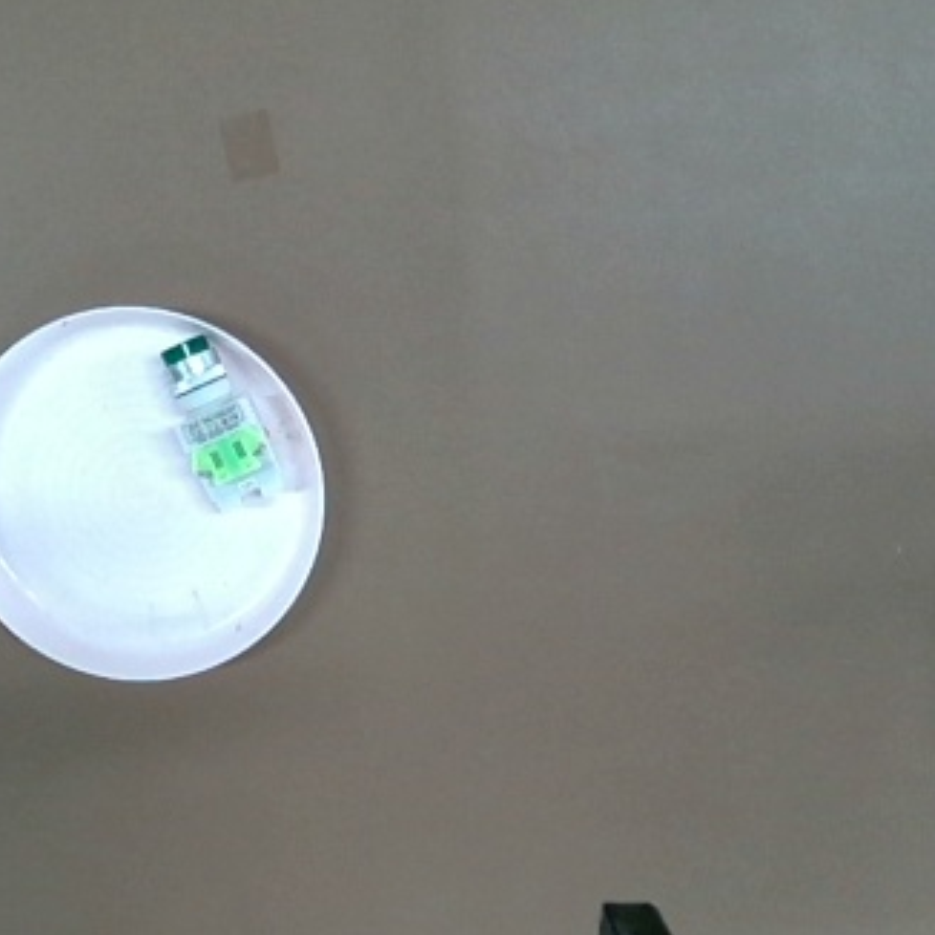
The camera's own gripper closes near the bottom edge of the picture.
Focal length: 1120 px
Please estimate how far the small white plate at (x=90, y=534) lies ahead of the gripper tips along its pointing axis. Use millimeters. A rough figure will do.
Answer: Around 399 millimetres
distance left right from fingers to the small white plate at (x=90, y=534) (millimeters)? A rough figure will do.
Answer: Left: 121 millimetres
